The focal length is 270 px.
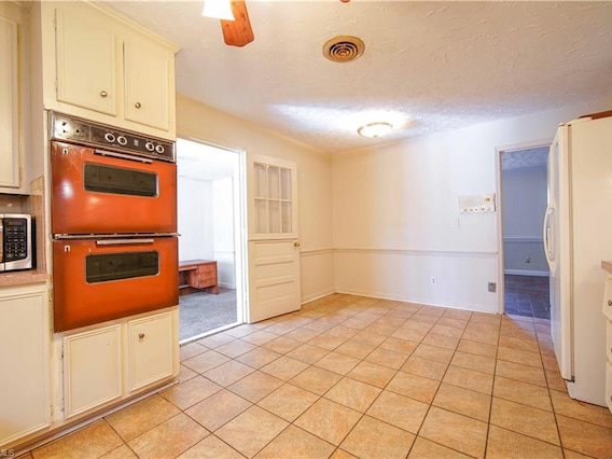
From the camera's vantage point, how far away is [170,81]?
200 cm

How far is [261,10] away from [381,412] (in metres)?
2.53

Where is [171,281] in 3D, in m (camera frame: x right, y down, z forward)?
(-0.94, 0.37, 1.95)

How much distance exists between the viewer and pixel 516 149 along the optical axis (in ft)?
10.6

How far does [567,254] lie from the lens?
1.68 m

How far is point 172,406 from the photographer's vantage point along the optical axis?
1772 millimetres

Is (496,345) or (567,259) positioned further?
(496,345)

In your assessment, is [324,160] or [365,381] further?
[324,160]

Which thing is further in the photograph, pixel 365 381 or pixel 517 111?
pixel 517 111

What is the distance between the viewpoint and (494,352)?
2.36m

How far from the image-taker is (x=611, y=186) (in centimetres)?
155

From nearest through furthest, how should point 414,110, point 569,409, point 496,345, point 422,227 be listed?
point 569,409
point 496,345
point 414,110
point 422,227

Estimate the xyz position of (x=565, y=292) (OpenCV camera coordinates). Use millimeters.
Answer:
(1656, 401, 1697)

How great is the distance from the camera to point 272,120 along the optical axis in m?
3.28

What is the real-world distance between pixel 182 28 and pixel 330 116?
1.74 m

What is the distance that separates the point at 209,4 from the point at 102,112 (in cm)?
103

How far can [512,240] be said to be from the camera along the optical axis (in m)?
6.19

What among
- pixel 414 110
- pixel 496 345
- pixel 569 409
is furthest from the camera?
pixel 414 110

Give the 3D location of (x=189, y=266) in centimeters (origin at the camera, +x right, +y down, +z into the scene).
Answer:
(-199, 63, 475)

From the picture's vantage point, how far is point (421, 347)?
251 cm

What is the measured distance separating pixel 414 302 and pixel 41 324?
155 inches

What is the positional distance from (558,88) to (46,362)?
4403 mm

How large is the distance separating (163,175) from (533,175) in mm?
7300
